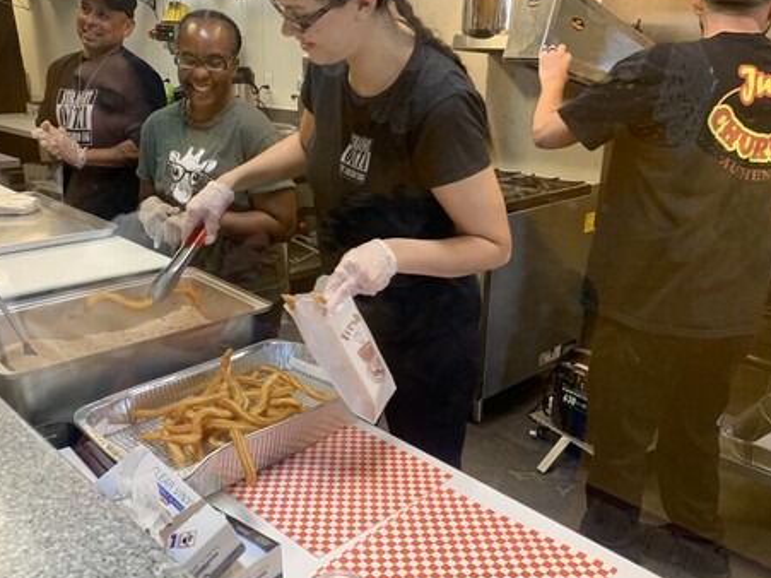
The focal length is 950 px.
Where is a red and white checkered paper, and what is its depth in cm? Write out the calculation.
Position in the image: (339, 488)
Endpoints: (243, 503), (447, 472)
Span in pixels = √((447 − 243)² + (503 − 472)²) = 206 px
Physical span ≈ 30.4 cm
Distance = focal length × physical span ÷ span in pixels = 950 × 30.4 ÷ 206 = 140.2 cm
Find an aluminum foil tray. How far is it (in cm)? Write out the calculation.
Position in the image: (223, 457)
Endpoints: (82, 430), (342, 402)
Span in pixels = √((342 − 82)² + (430 − 402)²) = 262 px
Physical span ≈ 40.3 cm
Distance = focal length × physical span ÷ span in pixels = 950 × 40.3 ÷ 262 = 146.1 cm
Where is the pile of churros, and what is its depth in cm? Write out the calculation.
Position in the image: (226, 412)
Endpoints: (142, 440), (335, 395)
Span in pixels = √((335 − 142)² + (440 − 395)²) = 198 px
Physical span ≈ 30.7 cm
Distance = focal length × physical span ÷ span in pixels = 950 × 30.7 ÷ 198 = 147.3 cm
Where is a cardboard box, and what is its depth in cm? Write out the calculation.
Position in the image: (173, 513)
Endpoints: (117, 464), (228, 565)
Span in pixels = √((228 − 117)² + (565 − 464)²) = 150 px
Physical span ≈ 18.5 cm
Distance = focal length × physical span ÷ span in pixels = 950 × 18.5 ÷ 150 = 117.2 cm
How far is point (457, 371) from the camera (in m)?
1.876
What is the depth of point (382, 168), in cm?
168.6
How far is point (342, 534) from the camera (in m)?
1.306
